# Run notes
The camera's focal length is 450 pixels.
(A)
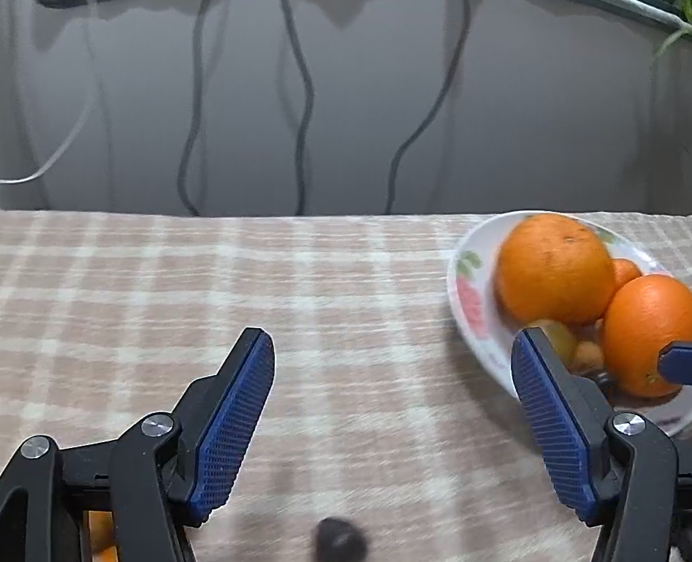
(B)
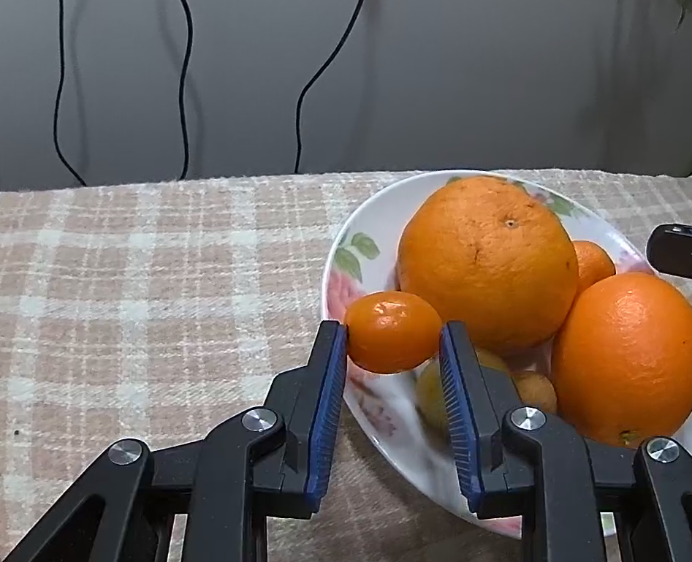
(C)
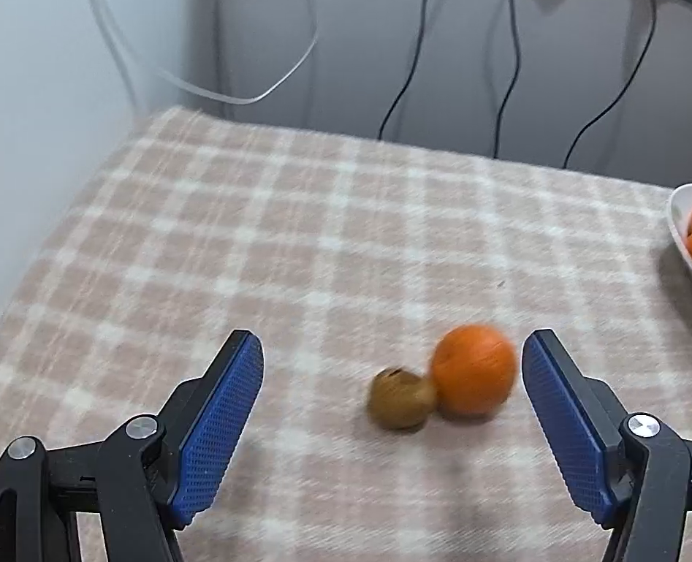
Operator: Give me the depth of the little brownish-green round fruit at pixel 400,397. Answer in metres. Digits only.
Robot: 0.174
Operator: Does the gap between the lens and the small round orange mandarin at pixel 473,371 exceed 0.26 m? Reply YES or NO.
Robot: NO
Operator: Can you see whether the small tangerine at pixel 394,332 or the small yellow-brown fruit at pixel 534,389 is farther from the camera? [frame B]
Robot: small yellow-brown fruit
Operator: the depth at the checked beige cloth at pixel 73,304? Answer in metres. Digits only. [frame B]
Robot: 0.167
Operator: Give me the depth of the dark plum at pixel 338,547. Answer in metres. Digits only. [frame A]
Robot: 0.148
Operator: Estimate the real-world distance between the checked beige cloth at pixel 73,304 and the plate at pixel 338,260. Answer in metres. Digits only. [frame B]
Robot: 0.116
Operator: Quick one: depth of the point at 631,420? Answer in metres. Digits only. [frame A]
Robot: 0.074
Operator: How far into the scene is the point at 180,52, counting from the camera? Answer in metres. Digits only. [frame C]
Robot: 0.370
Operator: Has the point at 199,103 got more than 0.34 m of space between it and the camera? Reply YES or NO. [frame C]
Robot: YES
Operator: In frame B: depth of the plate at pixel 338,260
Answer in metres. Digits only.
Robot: 0.169
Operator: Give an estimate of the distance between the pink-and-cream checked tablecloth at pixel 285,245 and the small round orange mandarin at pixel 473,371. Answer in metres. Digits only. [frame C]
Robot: 0.126
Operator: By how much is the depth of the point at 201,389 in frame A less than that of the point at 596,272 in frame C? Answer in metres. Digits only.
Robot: 0.158
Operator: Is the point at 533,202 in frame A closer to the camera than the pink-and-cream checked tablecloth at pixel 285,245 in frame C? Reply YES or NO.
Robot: NO
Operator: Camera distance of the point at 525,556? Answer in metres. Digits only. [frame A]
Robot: 0.162
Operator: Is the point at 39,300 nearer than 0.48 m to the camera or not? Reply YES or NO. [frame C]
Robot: YES
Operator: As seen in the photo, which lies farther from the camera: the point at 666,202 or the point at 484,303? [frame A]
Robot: point at 666,202
